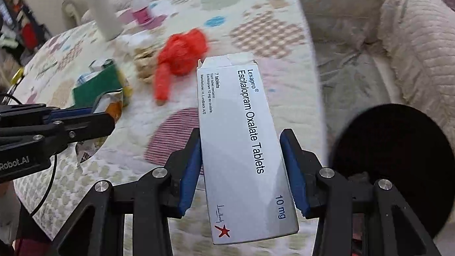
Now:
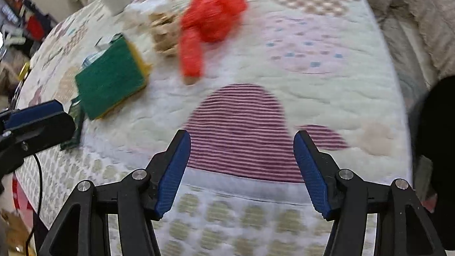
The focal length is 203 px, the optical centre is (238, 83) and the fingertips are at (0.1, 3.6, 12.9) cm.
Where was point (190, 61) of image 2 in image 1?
[161, 88]
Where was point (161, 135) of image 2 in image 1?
[136, 140]
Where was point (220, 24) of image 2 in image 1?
[186, 61]
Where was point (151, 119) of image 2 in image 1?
[129, 128]
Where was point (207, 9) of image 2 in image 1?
[176, 50]
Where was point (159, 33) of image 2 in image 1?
[140, 65]
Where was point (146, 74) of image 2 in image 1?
[128, 95]
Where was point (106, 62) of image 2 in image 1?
[99, 83]
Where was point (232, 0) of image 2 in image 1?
[197, 44]
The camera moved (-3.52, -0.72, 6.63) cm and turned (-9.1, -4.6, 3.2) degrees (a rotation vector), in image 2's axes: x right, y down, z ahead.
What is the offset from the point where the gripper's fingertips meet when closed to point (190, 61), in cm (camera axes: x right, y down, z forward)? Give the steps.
Same point in image 1: (161, 88)
Lens distortion: too large to triangulate
Estimated depth ≈ 19.9 cm
Right of the camera = (x − centre x) × depth ÷ focal length = (190 − 238) × 19.9 ÷ 203 = -4.7 cm
Down from the camera = (y − centre y) × depth ÷ focal length = (61 − 83) × 19.9 ÷ 203 = -2.2 cm
From the fingertips = (right, down, depth) − fingertips = (-4.7, -2.2, 19.9) − (0.1, 3.6, 12.9) = (-4.8, -5.8, 7.0) cm
Between the fingers? no
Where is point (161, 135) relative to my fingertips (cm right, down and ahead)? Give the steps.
Same point in image 1: (136, 140)
Lens distortion: too large to triangulate
Estimated depth ≈ 18.1 cm
Right of the camera ≈ -7.5 cm
Down from the camera ≈ 5.0 cm
From the fingertips = (right, down, depth) − fingertips = (-7.5, 5.0, 18.1) − (0.1, 3.6, 12.9) = (-7.6, 1.4, 5.2) cm
Between the fingers? no
